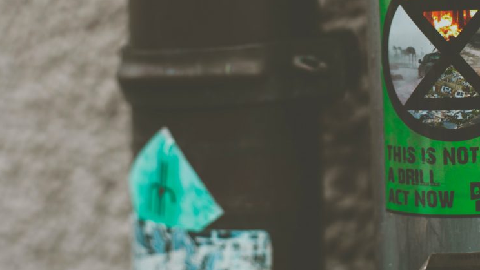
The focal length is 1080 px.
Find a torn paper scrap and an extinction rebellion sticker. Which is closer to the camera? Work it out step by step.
Torn paper scrap: at (170, 187), depth ≈ 65.4 cm
Extinction rebellion sticker: at (460, 89), depth ≈ 55.8 cm
Compare the depths: 55.8 < 65.4
Closer: extinction rebellion sticker
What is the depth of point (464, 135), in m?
0.557
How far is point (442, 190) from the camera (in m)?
0.563
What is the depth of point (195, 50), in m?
0.638
